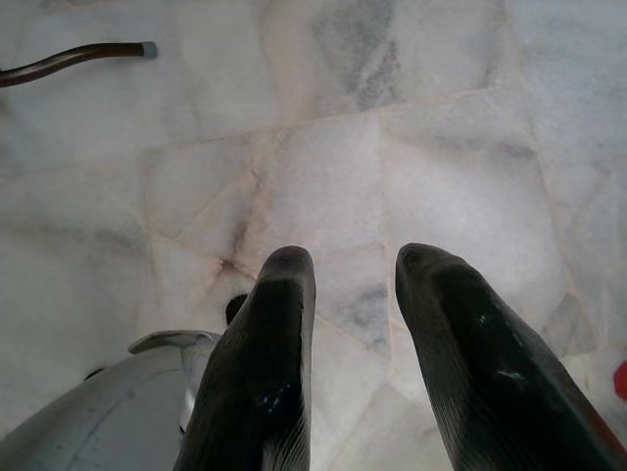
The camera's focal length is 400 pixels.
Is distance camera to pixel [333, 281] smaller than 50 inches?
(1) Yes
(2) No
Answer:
(1) Yes
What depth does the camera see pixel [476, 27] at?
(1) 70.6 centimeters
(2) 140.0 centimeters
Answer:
(1) 70.6 centimeters
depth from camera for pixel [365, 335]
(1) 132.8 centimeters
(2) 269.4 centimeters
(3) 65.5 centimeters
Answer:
(3) 65.5 centimeters
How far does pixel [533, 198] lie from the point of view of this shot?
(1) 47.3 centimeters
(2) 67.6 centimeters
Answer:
(2) 67.6 centimeters
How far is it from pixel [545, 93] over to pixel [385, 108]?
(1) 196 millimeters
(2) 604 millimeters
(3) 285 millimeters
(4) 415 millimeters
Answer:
(3) 285 millimeters
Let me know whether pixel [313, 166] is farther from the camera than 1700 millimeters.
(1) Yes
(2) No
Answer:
(2) No
